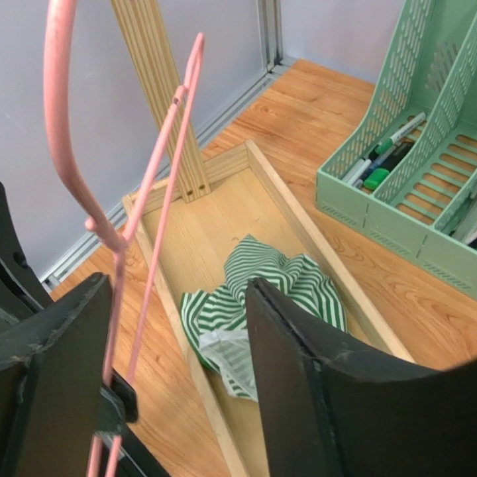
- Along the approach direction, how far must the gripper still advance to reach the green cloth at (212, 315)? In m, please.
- Around 0.144 m forward.
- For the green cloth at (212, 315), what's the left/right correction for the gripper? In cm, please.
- My estimate is 3.6 cm to the right.
